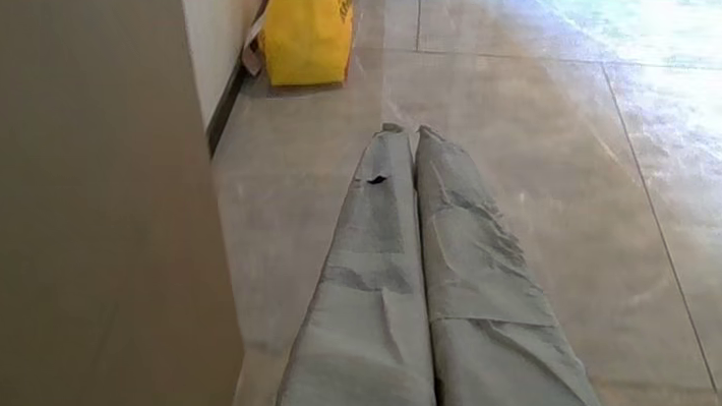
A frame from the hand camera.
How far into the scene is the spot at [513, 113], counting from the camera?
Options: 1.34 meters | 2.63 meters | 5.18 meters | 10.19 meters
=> 1.34 meters
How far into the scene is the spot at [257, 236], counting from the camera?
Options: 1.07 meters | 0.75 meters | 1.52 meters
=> 1.07 meters
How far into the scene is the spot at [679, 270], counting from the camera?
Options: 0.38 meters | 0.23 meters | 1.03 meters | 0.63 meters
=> 1.03 meters
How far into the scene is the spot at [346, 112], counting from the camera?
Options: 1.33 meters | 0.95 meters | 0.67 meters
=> 1.33 meters
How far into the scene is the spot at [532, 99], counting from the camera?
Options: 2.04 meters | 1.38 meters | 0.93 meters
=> 1.38 meters
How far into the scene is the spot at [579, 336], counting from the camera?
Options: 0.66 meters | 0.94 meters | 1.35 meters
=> 0.94 meters
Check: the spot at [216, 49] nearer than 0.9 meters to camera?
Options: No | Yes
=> No
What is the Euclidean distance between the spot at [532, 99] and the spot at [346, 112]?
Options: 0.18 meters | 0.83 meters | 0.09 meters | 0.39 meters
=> 0.39 meters
